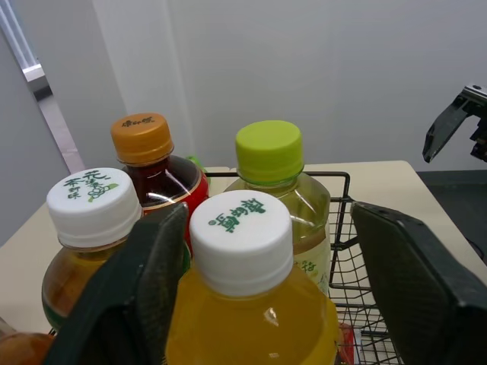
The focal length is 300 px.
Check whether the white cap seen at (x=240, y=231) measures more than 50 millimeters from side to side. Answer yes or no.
No.

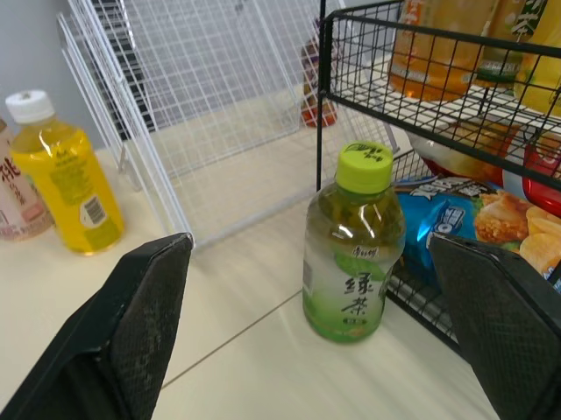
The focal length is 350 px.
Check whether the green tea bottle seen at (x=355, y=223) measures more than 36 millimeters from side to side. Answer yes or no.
Yes.

